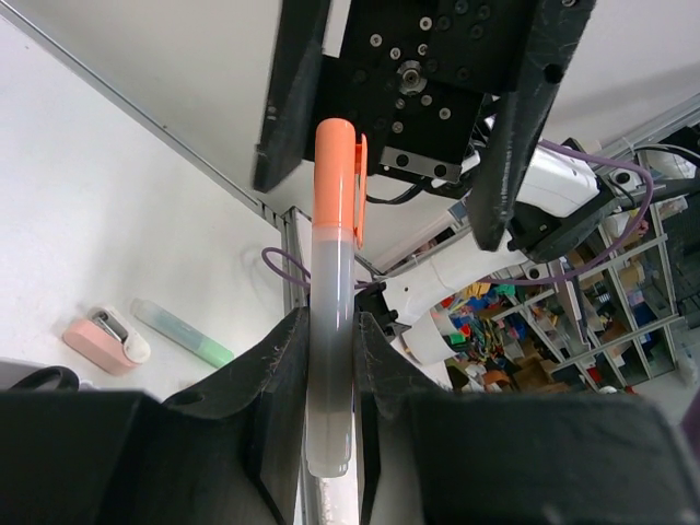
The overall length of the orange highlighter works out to eleven centimetres.
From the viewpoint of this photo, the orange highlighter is thirteen centimetres away.
